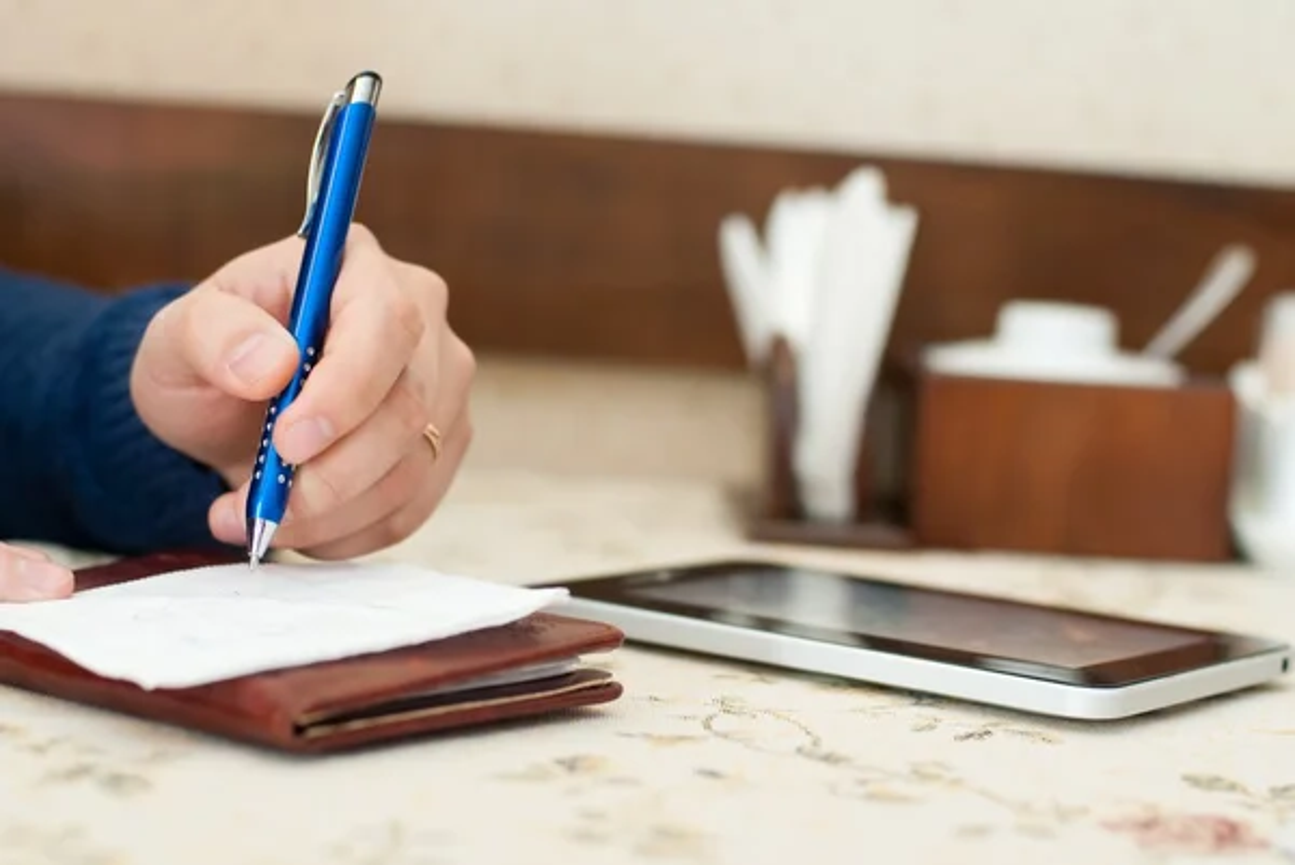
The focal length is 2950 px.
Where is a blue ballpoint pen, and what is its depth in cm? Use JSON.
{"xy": [316, 279], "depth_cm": 79.1}
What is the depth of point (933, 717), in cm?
76.6
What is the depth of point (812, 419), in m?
1.112
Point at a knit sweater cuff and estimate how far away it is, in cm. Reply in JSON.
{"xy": [126, 449], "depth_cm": 90.7}
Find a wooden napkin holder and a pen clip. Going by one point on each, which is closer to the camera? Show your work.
Wooden napkin holder: pixel (1021, 469), depth ≈ 110.4 cm
Pen clip: pixel (320, 156), depth ≈ 81.3 cm
Comparison: 81.3 < 110.4
Closer: pen clip
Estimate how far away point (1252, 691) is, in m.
0.822
